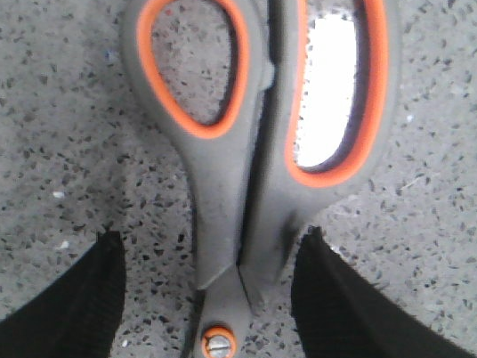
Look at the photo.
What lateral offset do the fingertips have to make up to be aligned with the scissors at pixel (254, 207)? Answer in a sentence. Taken left-right from the claw, the scissors at pixel (254, 207) are located 0.013 m to the right.
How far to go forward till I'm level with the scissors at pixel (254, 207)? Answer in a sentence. For the fingertips to be even with the scissors at pixel (254, 207), the arm must advance 0.016 m.
